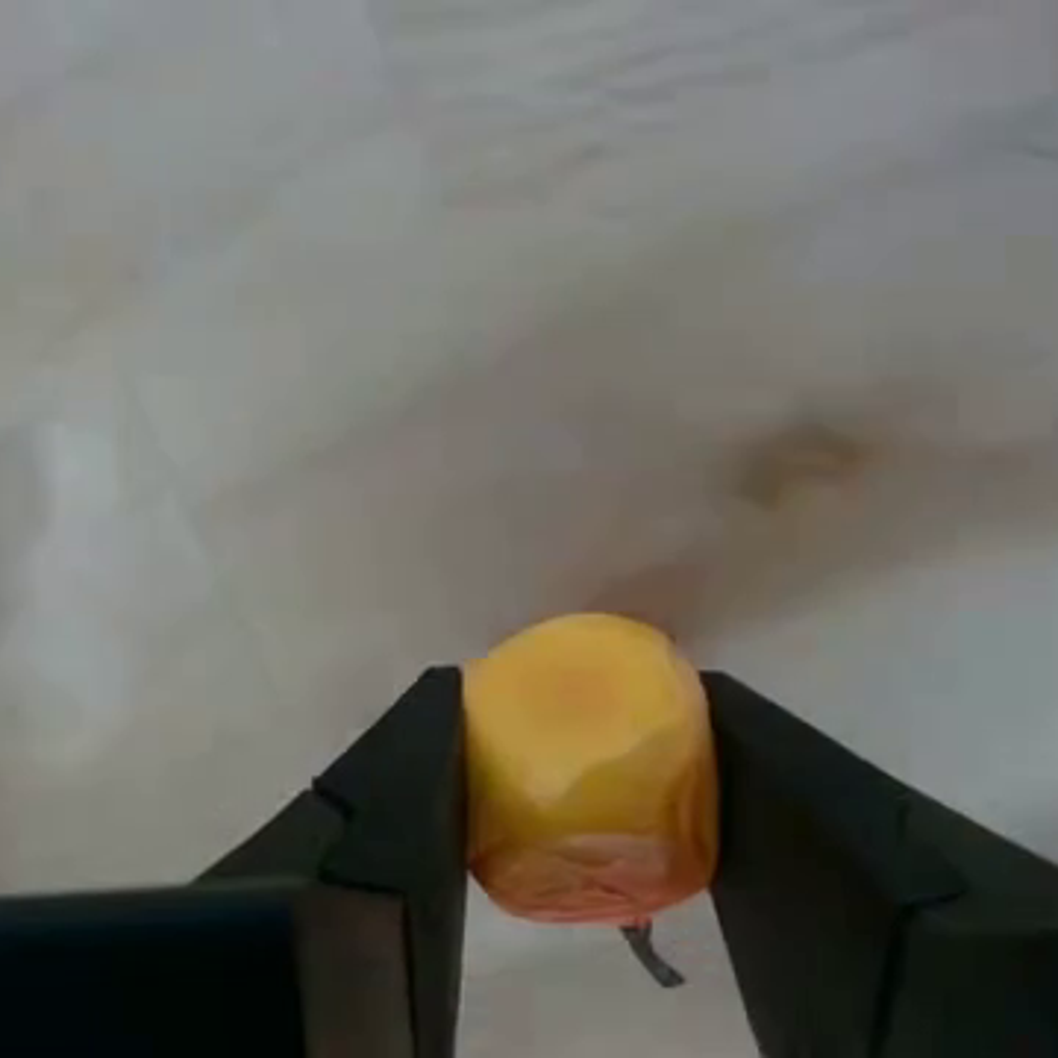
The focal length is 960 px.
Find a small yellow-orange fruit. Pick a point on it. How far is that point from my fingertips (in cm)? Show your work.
Where the fingertips would meet: at (584, 705), depth: about 11.0 cm
Small yellow-orange fruit: at (583, 771), depth: about 8.6 cm
Forward = object depth - fingertip depth = 8.6 - 11.0 = -2.4 cm
Right of the fingertips: about -0.2 cm
Down from the fingertips: about 0.2 cm
Distance = sqrt(forward^2 + right^2 + down^2) = sqrt((-2.4)^2 + (-0.2)^2 + 0.2^2) = 2.4 cm
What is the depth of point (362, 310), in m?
0.12
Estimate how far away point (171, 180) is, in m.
0.12
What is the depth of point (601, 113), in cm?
10.9
